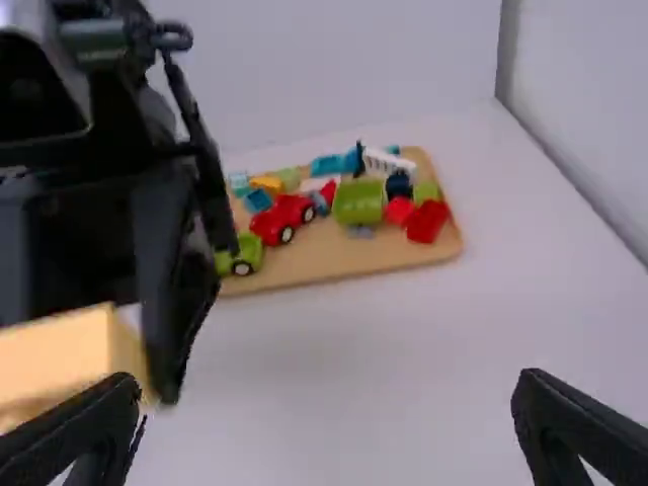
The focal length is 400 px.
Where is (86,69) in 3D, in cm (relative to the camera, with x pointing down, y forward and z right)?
(-5.6, 12.3, -7.5)

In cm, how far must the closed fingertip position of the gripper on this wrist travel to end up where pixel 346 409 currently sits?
29.8

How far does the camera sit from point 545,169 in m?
0.570

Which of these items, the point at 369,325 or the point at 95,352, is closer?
the point at 95,352

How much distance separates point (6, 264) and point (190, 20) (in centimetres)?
66.2

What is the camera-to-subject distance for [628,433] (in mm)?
62

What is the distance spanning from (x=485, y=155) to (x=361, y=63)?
274 millimetres

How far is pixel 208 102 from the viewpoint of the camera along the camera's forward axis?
74.8 centimetres

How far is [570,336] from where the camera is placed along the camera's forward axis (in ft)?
1.238

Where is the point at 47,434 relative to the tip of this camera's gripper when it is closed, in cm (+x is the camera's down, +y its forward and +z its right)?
(-0.4, -2.9, -4.7)

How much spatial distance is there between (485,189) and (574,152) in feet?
0.447

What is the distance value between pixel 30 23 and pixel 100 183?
0.057 meters

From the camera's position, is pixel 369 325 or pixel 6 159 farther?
pixel 369 325

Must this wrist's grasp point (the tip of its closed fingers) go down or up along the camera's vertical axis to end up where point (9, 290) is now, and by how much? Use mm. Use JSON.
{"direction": "up", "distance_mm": 21}

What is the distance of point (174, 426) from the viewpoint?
1.280ft

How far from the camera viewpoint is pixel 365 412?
1.194 ft

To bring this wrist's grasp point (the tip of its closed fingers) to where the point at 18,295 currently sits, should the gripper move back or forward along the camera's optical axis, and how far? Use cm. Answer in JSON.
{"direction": "forward", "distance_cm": 2.9}

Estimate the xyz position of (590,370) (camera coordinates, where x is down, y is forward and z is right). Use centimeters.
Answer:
(10.9, 35.1, 23.7)

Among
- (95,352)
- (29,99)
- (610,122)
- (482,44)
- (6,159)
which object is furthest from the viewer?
(482,44)

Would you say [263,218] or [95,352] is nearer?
[95,352]

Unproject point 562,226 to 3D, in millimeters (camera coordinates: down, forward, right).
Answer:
(-26, 483, 291)

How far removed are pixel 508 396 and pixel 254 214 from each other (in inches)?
16.85

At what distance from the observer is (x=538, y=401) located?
84 mm

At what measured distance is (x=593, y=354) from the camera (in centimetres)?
36.0

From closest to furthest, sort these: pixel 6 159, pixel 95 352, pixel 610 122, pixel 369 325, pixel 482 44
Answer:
pixel 95 352
pixel 6 159
pixel 369 325
pixel 610 122
pixel 482 44

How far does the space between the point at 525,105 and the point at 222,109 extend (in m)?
0.550

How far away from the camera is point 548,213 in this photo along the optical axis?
1.652 ft
